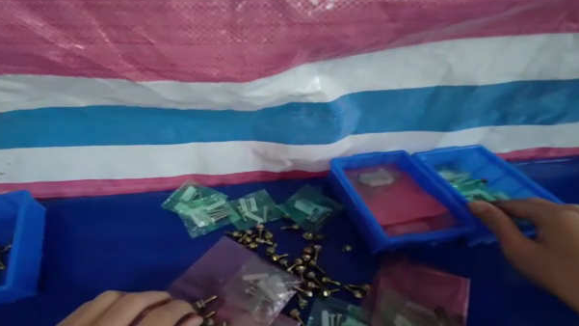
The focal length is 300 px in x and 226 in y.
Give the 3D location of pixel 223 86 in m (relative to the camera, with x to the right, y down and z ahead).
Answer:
(-0.056, -0.082, 0.250)

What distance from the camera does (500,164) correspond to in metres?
0.397

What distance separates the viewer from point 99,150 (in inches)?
13.60

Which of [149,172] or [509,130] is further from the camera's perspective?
[509,130]

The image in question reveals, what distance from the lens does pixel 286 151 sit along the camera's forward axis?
373 mm

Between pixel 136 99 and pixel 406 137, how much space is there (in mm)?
317

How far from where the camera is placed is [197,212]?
0.340 metres

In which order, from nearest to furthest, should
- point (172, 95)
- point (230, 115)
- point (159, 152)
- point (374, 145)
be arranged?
point (172, 95) < point (230, 115) < point (159, 152) < point (374, 145)

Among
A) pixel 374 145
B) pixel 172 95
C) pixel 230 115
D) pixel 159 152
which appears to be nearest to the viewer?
pixel 172 95

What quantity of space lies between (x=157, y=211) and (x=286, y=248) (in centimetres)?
16.8

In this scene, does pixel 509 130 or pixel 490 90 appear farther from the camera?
pixel 509 130

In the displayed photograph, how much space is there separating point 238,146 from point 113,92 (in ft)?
0.515

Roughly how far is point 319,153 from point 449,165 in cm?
18.0

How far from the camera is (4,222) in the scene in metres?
0.295

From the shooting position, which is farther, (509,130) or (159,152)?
(509,130)

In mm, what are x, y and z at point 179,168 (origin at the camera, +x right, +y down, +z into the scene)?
(-143, 9, 374)

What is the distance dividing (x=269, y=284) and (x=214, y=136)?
0.217 metres

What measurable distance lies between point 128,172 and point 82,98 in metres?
0.143

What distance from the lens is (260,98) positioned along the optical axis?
0.276 m

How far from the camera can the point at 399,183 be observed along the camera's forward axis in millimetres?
373

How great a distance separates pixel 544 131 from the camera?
1.462 feet

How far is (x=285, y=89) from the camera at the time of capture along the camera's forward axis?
0.916ft

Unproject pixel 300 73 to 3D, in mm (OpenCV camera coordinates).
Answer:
(8, -103, 276)
